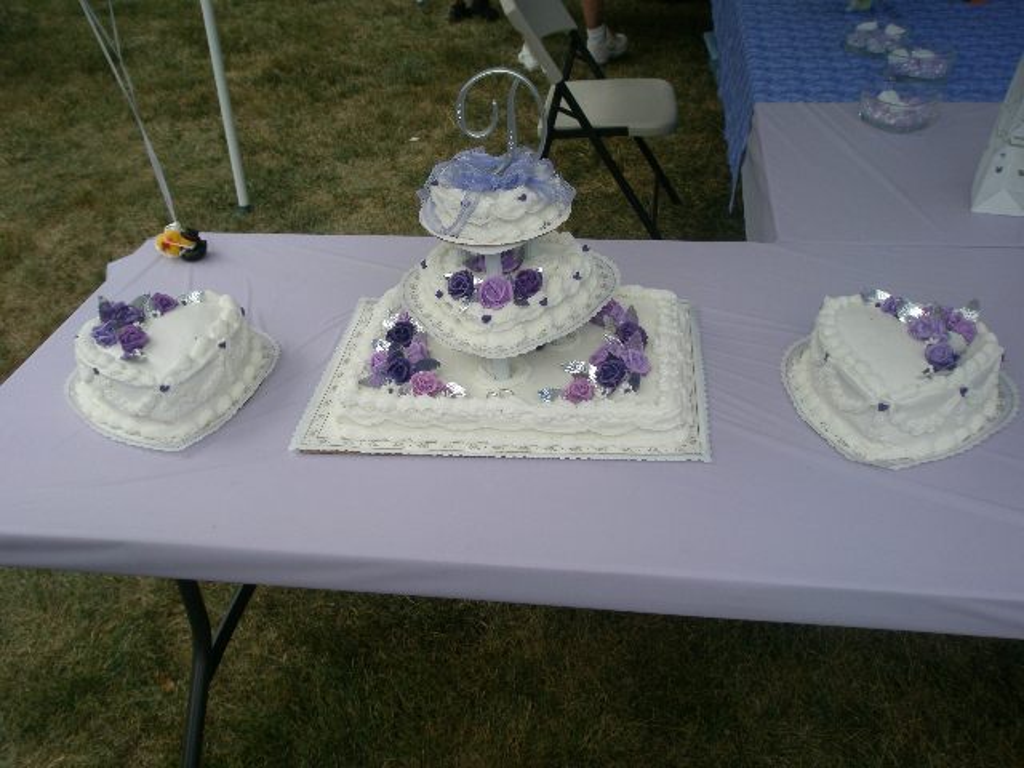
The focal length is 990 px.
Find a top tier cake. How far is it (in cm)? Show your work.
Position in the image: (493, 199)
Endpoints: (421, 204), (575, 192)
Apparent span = √((575 − 421)² + (204 − 192)²) = 154 px
Actual span ≈ 17.2 cm
Depth = focal length × actual span / apparent span = 990 × 17.2 / 154 = 110.6 cm
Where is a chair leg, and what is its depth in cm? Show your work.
Position in the image: (626, 188)
Endpoints: (592, 135), (660, 239)
Apparent span = √((660 − 592)² + (239 − 135)²) = 124 px
Actual span ≈ 27.4 cm
Depth = focal length × actual span / apparent span = 990 × 27.4 / 124 = 218.8 cm
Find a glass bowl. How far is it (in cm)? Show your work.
Position in the image: (900, 106)
Endpoints: (861, 106), (938, 106)
Apparent span = 938 − 861 = 77 px
Actual span ≈ 14.4 cm
Depth = focal length × actual span / apparent span = 990 × 14.4 / 77 = 185.1 cm
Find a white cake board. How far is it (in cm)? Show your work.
Position in the image: (496, 444)
Endpoints: (304, 418), (704, 418)
Apparent span = 704 − 304 = 400 px
Actual span ≈ 48.0 cm
Depth = focal length × actual span / apparent span = 990 × 48.0 / 400 = 118.8 cm
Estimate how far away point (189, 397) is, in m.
1.176
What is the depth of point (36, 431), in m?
1.214
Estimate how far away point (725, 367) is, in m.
1.276
